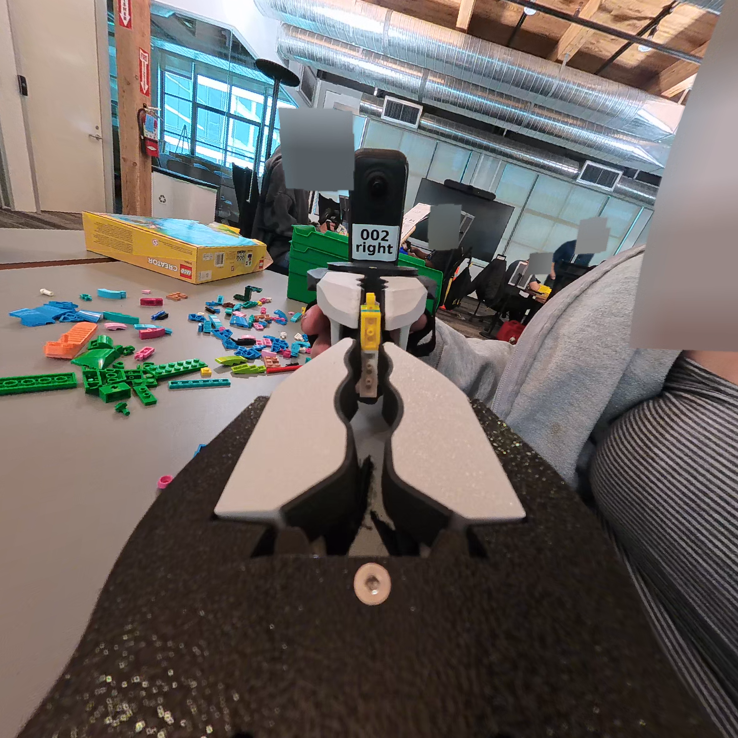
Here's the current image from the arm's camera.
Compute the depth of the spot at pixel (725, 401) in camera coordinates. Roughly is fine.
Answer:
About 196 millimeters
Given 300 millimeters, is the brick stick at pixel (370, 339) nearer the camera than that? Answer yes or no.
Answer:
Yes
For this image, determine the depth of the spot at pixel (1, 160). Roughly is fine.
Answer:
About 2943 millimeters
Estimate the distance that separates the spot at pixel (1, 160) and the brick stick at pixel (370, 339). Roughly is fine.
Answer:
About 4900 millimeters
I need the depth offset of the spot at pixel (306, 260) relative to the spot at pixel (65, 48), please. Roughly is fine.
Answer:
About -2627 millimeters
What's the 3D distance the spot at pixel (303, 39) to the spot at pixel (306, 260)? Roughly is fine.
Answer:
About 5743 millimeters
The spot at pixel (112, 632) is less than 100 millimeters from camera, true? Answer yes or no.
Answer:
Yes
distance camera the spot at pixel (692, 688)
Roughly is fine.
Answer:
About 170 millimeters
